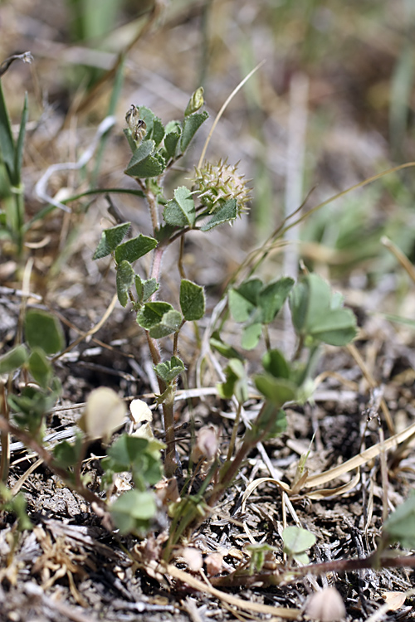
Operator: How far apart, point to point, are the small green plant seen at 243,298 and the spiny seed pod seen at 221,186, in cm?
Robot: approx 2.3cm
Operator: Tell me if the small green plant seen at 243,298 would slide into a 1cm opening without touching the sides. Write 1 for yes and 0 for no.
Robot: 0
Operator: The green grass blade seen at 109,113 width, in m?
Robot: It's about 0.002m across.
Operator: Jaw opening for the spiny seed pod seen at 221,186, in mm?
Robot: 10mm
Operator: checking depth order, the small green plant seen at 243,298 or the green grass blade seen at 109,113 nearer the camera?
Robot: The small green plant is in front.
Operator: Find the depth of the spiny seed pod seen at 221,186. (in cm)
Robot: Looks like 13.5cm.
